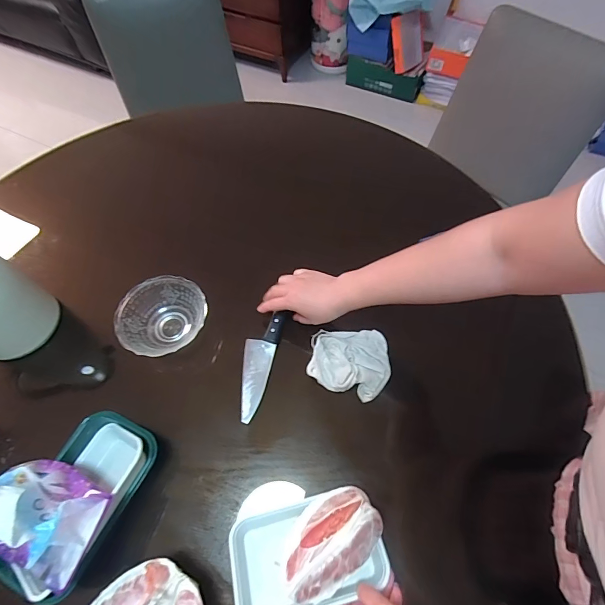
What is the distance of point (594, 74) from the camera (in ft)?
2.89

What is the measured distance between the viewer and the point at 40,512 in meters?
0.37

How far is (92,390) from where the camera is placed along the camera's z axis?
0.82 meters

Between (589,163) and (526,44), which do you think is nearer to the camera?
(526,44)

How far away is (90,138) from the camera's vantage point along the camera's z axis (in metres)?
0.85

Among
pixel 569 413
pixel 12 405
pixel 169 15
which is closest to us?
pixel 569 413

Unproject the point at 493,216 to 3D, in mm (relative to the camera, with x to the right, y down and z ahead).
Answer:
(183, -82, 346)

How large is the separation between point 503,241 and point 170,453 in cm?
49.1

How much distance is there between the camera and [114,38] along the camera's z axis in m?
1.11

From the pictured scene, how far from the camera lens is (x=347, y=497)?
43.0cm

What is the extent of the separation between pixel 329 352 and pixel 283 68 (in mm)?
2392

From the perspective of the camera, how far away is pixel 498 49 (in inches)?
35.72

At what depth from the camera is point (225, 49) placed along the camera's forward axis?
3.883ft

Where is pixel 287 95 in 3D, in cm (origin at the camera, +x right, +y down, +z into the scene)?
(-10.8, -146.4, 255.8)

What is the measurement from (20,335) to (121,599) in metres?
0.41

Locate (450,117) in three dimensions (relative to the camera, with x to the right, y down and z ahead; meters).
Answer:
(0.430, -0.537, 1.049)

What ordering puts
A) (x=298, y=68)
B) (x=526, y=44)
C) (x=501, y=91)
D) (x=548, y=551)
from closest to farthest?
(x=548, y=551) → (x=526, y=44) → (x=501, y=91) → (x=298, y=68)

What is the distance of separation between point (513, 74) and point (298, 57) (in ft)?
5.89

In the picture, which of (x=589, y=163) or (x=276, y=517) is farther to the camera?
(x=589, y=163)

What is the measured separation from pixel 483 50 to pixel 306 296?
892mm

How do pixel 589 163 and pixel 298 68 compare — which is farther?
pixel 298 68

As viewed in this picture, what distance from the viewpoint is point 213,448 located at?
509 mm

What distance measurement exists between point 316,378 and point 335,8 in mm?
2338
